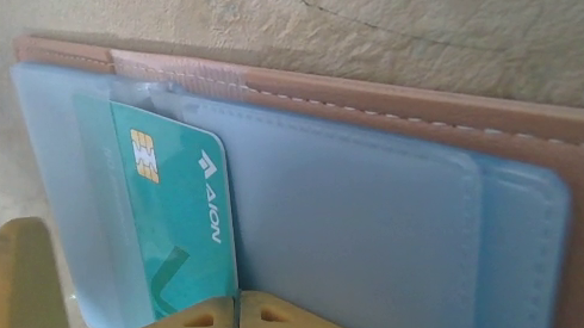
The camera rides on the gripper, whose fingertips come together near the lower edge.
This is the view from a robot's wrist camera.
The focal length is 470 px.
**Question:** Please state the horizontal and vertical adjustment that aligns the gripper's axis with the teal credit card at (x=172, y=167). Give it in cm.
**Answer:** left by 1.4 cm; up by 2.7 cm

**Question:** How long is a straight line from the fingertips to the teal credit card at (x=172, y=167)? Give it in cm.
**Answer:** 3.3 cm

